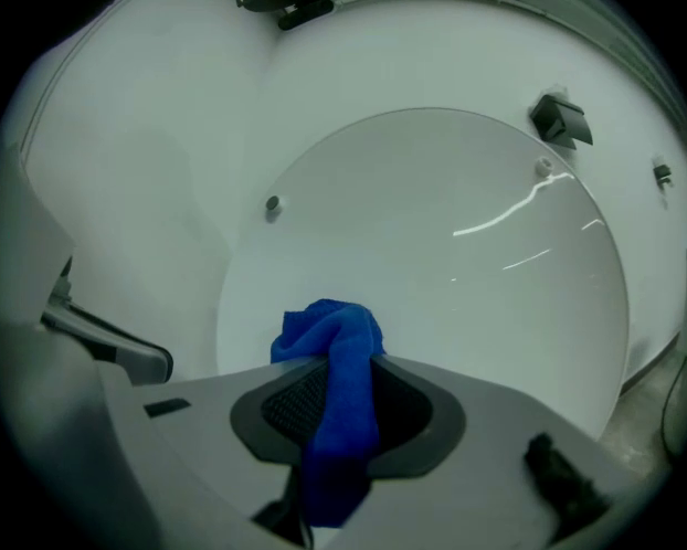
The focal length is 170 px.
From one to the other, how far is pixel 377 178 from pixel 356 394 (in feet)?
0.536

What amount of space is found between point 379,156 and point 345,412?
200 millimetres

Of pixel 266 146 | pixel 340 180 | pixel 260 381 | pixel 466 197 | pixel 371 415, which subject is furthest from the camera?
pixel 266 146

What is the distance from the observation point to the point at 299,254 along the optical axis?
0.480ft

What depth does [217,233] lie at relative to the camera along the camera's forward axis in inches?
18.83

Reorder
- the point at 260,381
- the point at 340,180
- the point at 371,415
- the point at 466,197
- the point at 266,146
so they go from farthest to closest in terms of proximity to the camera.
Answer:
the point at 266,146 → the point at 340,180 → the point at 466,197 → the point at 371,415 → the point at 260,381

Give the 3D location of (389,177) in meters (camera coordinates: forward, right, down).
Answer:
(0.127, 0.039, -0.083)

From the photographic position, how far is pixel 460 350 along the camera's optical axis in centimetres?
11.8

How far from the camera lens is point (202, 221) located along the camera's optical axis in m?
0.429

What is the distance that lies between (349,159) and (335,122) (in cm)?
46.0

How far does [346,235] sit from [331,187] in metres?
0.049

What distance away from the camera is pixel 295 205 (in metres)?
0.150

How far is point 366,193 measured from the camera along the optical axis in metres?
0.133

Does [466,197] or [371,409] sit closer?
[371,409]

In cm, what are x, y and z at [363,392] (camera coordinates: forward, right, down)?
(9.1, 1.2, 7.3)

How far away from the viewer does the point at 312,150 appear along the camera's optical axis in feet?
0.494

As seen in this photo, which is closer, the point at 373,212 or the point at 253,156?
the point at 373,212

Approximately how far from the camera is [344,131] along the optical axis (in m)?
0.141

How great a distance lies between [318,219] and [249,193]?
0.515m

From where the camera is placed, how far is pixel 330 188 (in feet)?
0.465

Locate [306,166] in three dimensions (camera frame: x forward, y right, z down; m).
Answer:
(0.151, -0.038, -0.111)

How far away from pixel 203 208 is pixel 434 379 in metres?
0.665

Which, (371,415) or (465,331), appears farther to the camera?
(465,331)
